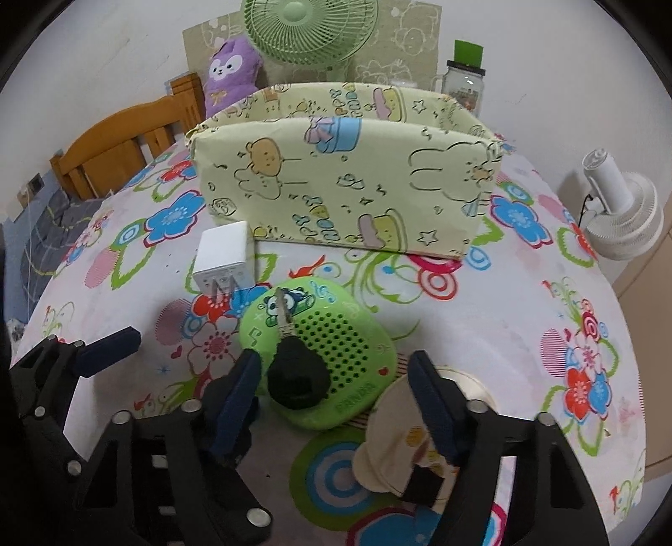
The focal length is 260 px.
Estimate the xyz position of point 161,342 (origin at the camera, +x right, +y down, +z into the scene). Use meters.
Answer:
(-0.120, 0.038, 0.147)

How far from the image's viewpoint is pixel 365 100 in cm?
21.1

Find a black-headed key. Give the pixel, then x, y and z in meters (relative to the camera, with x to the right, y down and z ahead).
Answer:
(293, 365), at (-0.020, 0.039, 0.125)

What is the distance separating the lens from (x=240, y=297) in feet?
0.56

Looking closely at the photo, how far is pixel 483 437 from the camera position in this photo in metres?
0.06

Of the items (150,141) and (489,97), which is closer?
(489,97)

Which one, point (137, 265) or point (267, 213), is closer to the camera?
point (267, 213)

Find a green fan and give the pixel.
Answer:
(311, 30)

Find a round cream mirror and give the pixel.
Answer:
[402,450]

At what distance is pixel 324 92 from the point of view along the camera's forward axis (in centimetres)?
20.9

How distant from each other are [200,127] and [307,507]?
0.771 ft

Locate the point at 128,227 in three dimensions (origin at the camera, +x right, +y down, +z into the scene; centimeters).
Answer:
(-25.3, -7.5, 23.7)

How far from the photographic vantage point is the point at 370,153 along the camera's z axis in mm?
122

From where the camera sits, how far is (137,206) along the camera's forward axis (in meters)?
0.27

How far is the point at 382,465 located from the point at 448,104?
284 mm

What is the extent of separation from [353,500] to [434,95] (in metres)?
0.33

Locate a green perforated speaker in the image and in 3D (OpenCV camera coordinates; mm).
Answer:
(336, 357), at (1, 37, 133)

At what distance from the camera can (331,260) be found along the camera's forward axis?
18.5cm

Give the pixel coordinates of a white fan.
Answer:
(621,222)

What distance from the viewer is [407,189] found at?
136 mm

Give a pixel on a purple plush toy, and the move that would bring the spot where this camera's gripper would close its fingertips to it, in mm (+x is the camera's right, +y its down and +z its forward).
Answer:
[231,75], offset (-211, -469, 234)

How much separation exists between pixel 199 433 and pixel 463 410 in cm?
8.5

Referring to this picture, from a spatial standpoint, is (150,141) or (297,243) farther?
(150,141)
